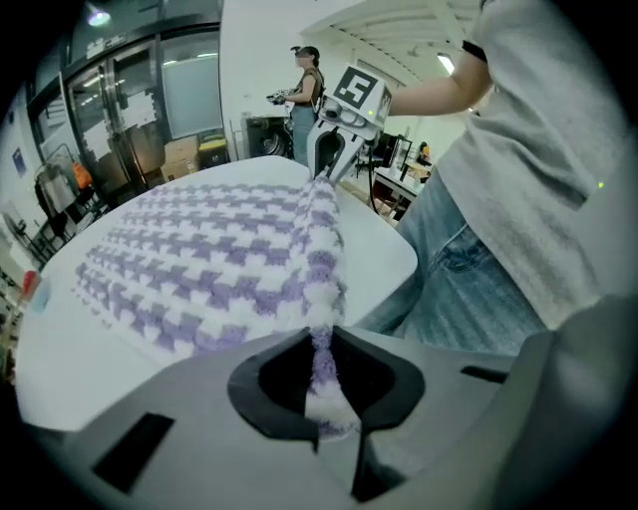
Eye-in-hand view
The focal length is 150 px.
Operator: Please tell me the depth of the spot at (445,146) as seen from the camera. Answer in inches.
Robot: 124.5 inches
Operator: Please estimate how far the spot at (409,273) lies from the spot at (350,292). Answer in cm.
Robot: 10.4 centimeters
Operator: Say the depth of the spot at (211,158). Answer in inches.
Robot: 68.3 inches
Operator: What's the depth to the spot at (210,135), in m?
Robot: 1.858 meters
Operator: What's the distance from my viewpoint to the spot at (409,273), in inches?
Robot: 8.2 inches
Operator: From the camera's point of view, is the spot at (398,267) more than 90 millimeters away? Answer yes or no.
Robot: yes
